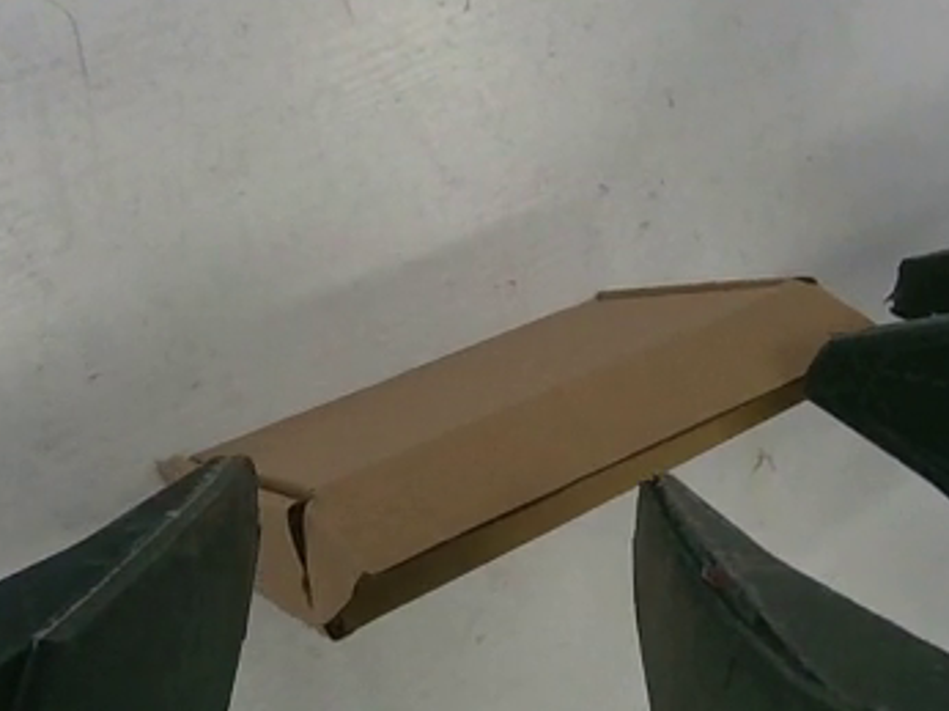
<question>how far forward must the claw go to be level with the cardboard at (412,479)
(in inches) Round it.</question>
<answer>1 inch more.</answer>
